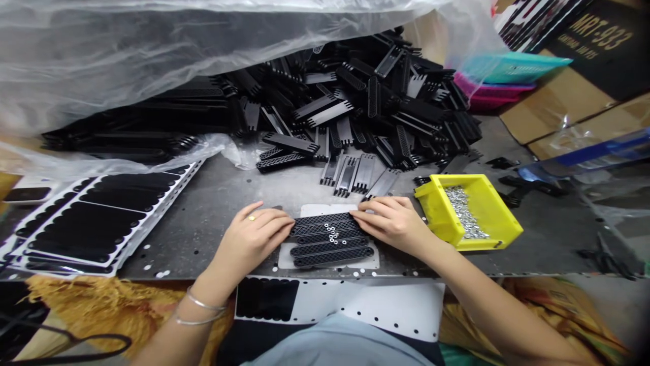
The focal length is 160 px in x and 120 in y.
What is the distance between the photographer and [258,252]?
0.218m

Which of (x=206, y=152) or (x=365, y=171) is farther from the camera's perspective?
(x=365, y=171)

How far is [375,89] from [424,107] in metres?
0.149

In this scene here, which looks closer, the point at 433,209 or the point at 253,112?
the point at 433,209

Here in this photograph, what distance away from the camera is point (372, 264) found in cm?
29.4

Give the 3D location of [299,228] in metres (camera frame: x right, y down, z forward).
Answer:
(-0.035, 0.105, 0.287)

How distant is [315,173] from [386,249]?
9.97 inches

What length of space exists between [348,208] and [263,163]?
224mm

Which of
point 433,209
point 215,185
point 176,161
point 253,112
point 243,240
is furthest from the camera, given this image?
point 253,112

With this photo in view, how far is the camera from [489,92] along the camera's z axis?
0.474 meters

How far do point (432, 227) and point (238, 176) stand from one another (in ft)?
1.447

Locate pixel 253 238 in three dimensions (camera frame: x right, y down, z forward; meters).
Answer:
(-0.085, 0.093, 0.212)

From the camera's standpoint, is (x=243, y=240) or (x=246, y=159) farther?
(x=246, y=159)

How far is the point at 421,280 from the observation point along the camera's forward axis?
0.310 m

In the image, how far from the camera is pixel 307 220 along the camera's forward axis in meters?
0.295

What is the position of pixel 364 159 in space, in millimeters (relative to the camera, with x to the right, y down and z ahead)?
(111, -80, 394)

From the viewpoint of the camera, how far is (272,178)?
374mm

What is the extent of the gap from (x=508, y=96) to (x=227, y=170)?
2.749 ft

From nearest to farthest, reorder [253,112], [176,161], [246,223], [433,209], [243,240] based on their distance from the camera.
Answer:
1. [243,240]
2. [246,223]
3. [176,161]
4. [433,209]
5. [253,112]

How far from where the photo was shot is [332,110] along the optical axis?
41.0 centimetres

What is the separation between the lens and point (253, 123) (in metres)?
0.383

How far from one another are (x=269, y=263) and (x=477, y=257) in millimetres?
400

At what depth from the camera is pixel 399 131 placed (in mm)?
410
